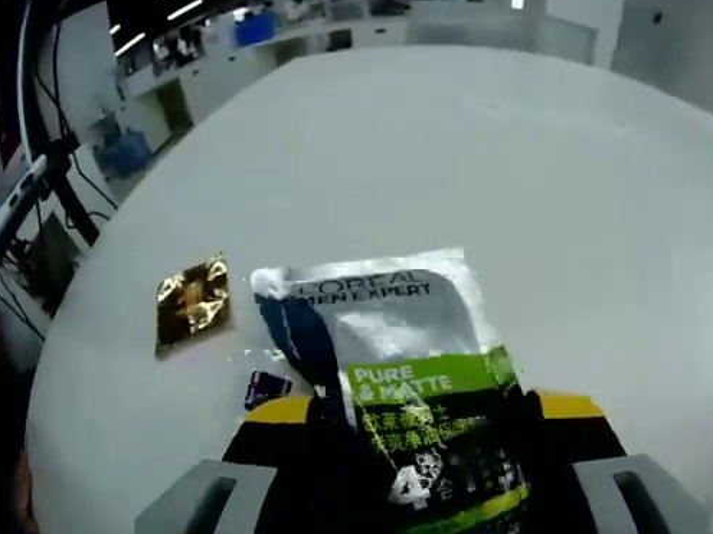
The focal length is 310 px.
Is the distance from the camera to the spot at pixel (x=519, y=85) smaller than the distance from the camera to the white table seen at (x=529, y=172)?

no

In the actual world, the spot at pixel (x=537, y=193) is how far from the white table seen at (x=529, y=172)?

1.2 inches

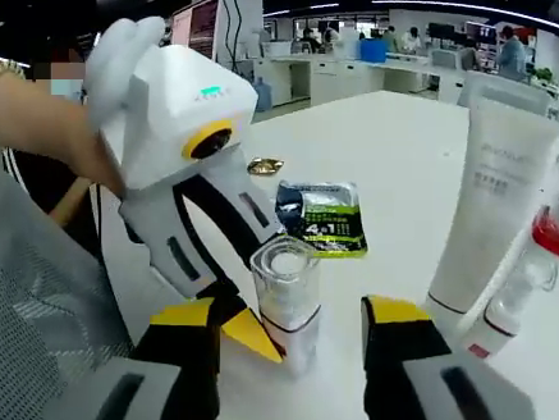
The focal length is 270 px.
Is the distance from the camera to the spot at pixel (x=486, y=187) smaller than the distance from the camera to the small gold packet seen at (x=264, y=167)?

yes

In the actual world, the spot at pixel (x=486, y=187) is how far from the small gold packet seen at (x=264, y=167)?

15.5 inches

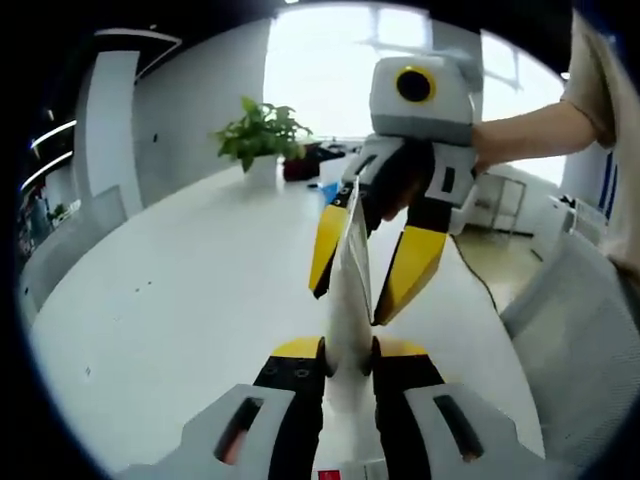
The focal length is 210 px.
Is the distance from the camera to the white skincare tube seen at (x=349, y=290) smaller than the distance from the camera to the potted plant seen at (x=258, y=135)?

yes

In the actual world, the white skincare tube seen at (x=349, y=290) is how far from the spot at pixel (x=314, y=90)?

88.7 inches

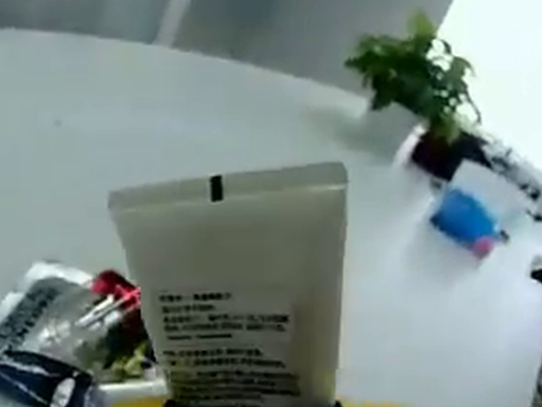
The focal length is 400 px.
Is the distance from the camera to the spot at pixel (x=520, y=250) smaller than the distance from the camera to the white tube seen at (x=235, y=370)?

no

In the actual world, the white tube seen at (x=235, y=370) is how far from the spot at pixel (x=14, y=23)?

46.7 inches

